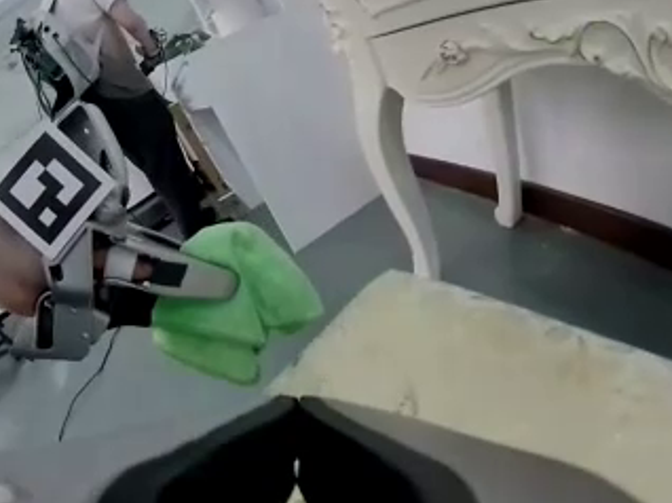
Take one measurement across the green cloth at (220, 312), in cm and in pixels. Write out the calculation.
Real size ≈ 13.6 cm
Opposite edges: (176, 358), (282, 249)
Size in the image = √((282 − 176)² + (358 − 249)²) = 152 px
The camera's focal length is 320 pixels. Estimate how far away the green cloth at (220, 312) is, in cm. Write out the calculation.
Depth = focal length × real size / size in the image = 320 × 13.6 / 152 = 28.6 cm
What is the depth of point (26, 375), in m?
1.361
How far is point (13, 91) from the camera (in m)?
3.494
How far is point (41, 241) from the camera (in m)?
0.164
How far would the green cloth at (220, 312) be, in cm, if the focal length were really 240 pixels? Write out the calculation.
Depth = focal length × real size / size in the image = 240 × 13.6 / 152 = 21.5 cm
